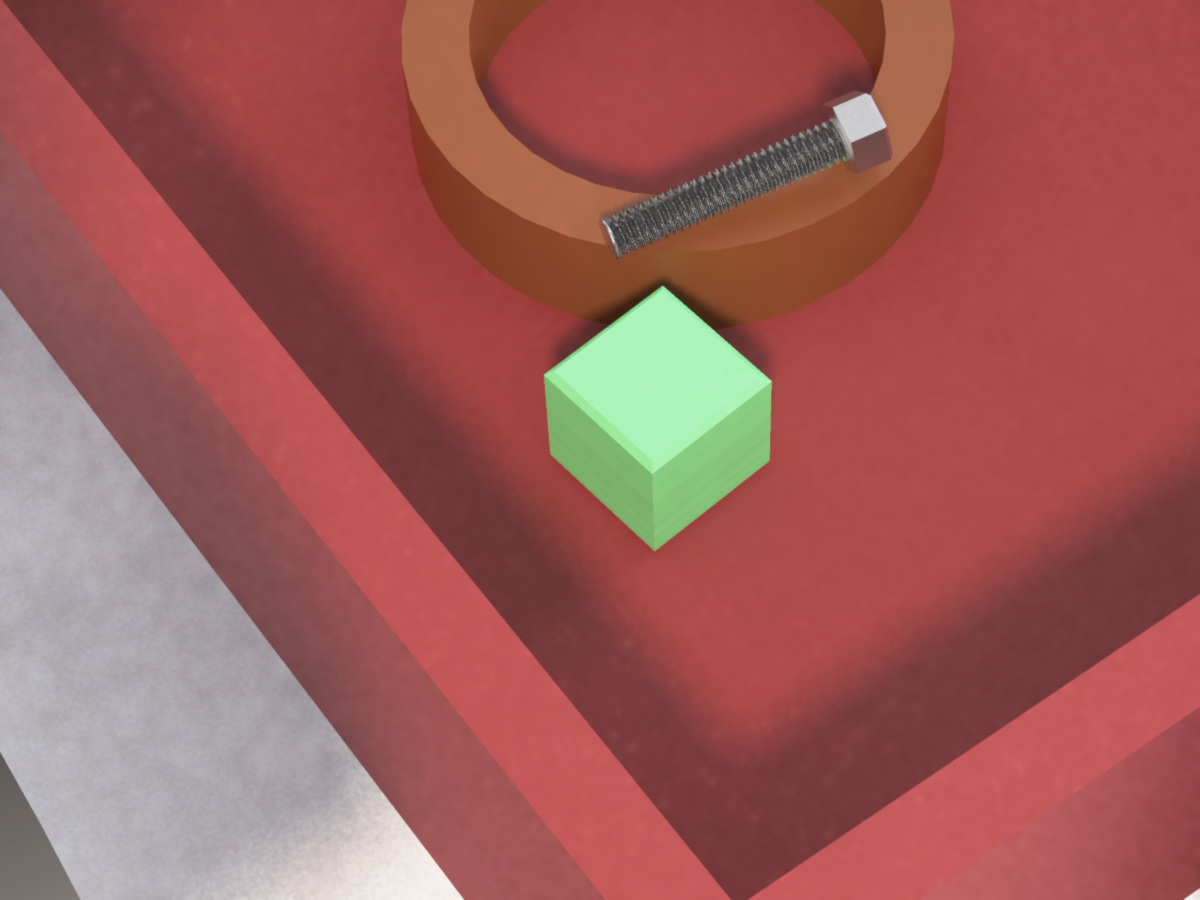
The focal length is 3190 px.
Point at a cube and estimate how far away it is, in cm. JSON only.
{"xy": [658, 417], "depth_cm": 53.1}
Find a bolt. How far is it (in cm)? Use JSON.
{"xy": [757, 175], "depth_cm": 55.1}
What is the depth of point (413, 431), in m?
0.564
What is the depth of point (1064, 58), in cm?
60.5
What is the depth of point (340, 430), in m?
0.478
